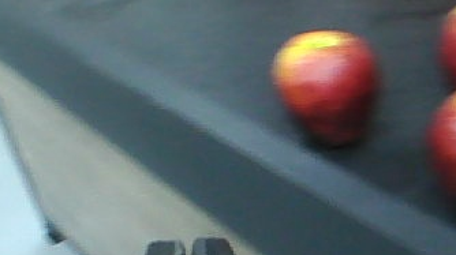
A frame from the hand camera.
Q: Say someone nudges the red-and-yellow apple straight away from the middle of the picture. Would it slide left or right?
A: right
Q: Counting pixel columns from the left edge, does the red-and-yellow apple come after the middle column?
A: yes
